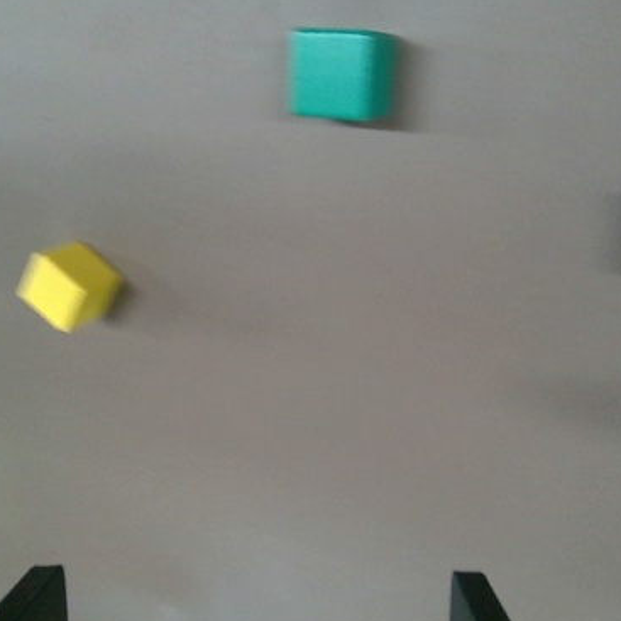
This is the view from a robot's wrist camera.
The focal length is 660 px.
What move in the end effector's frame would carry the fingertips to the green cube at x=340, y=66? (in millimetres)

31 mm to the right, then 195 mm up, then 235 mm forward

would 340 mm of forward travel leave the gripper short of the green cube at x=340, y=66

no

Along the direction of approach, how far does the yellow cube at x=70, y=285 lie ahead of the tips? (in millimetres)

370 mm

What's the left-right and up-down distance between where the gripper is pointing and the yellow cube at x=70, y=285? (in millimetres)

176 mm to the left, then 68 mm up

